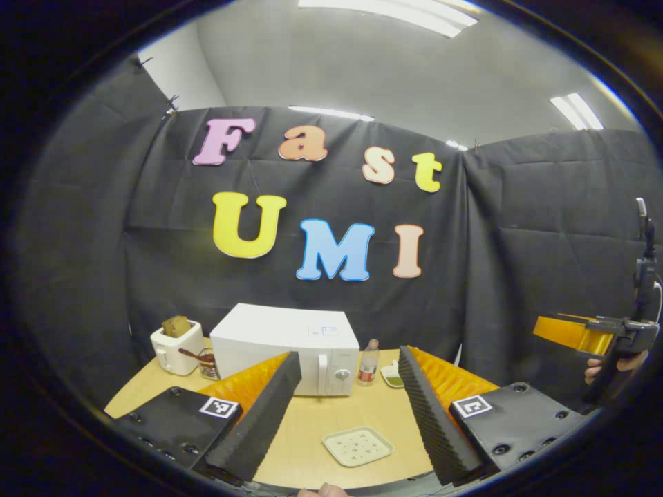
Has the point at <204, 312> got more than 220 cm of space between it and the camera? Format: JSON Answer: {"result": false}
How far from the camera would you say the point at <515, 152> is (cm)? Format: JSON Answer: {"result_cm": 80.8}
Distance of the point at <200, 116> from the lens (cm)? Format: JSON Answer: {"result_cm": 93.3}
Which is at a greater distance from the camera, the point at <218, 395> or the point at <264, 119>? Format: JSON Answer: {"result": "point at <264, 119>"}
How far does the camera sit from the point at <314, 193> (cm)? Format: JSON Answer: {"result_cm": 107.1}
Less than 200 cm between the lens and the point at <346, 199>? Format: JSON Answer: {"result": true}
